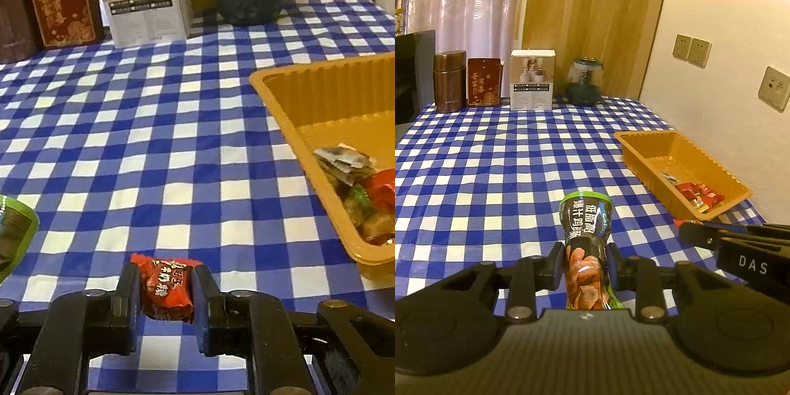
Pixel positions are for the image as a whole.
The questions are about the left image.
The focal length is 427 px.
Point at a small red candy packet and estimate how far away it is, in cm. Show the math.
Position in the image: (164, 286)
Endpoints: (159, 319), (165, 259)
Apparent size = √((165 − 159)² + (319 − 259)²) = 60 px
Real size ≈ 1.9 cm
Depth = focal length × real size / apparent size = 427 × 1.9 / 60 = 13.5 cm
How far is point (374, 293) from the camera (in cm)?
27.3
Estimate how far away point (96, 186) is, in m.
0.434
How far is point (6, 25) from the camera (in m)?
0.722
